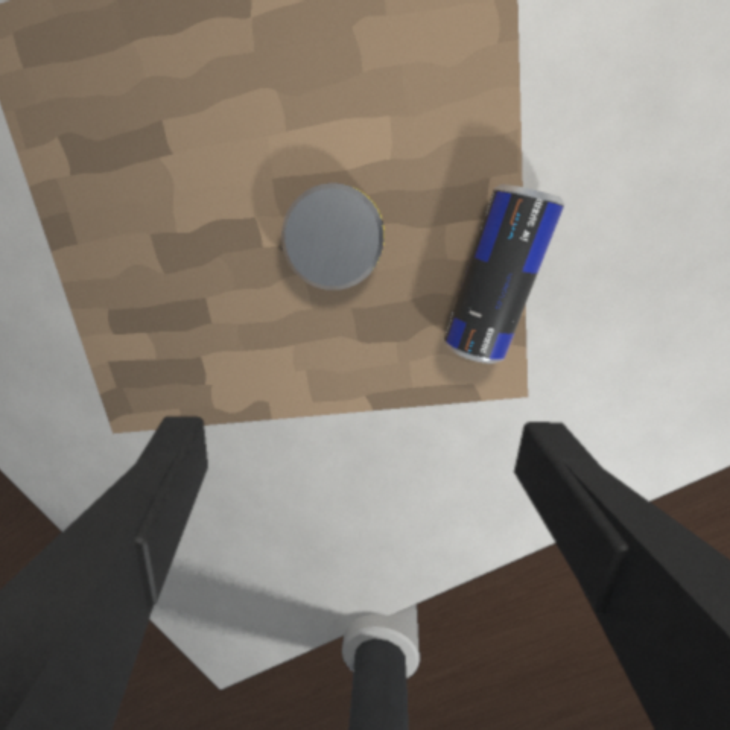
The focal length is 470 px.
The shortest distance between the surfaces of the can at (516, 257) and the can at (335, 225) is 71 mm.
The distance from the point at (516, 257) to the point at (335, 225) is 141 mm.
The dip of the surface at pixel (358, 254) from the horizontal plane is 0 degrees.
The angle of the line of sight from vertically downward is 20 degrees.
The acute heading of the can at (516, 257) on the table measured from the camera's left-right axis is 76 degrees.
